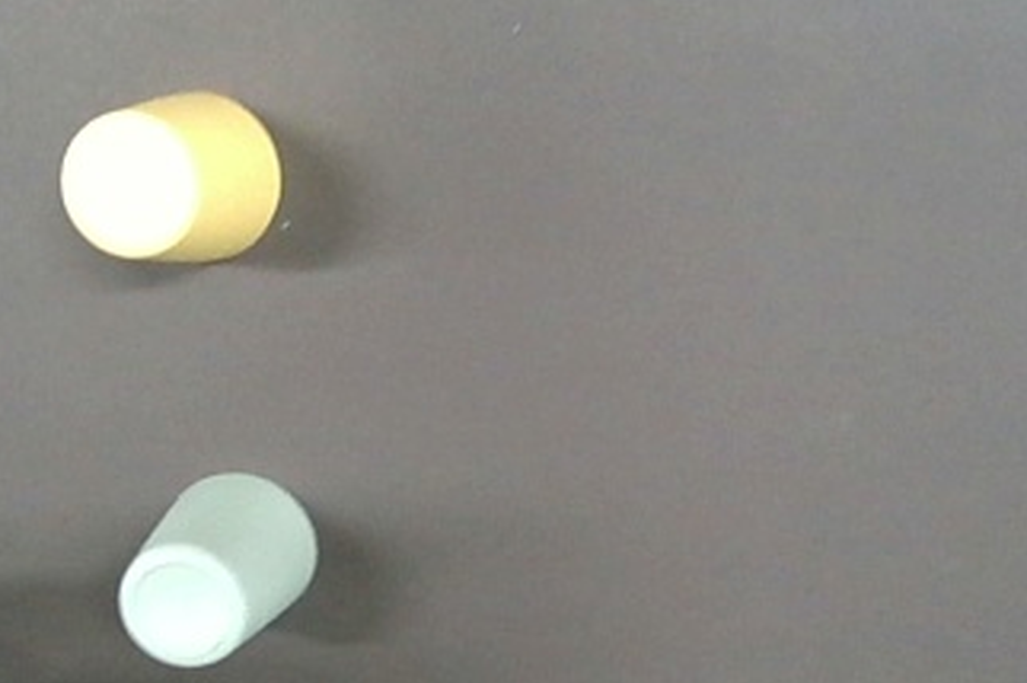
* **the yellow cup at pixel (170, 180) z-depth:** 48.3 cm
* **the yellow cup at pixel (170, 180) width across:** 6.8 cm
